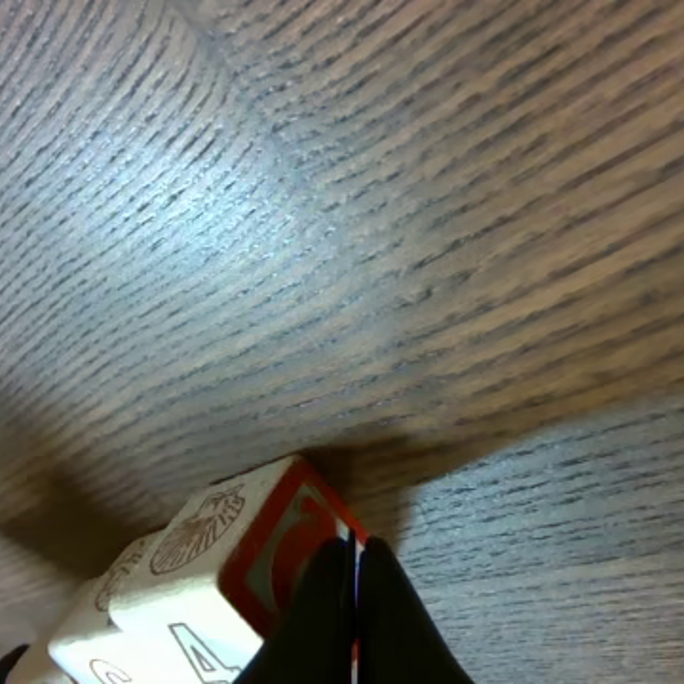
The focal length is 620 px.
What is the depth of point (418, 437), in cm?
9.6
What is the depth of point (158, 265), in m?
0.098
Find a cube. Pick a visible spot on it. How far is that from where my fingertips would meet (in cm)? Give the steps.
Where the fingertips would meet: at (353, 566), depth ≈ 9.5 cm
Cube: at (206, 591), depth ≈ 8.6 cm
Ahead = object depth − fingertip depth = 8.6 − 9.5 = -0.9 cm
Right of the fingertips ≈ -2.1 cm
Down from the fingertips ≈ 0.1 cm
Distance = √(ahead² + right² + down²) = √((-0.9)² + (-2.1)² + 0.1²) = 2.3 cm
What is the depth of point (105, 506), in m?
0.143
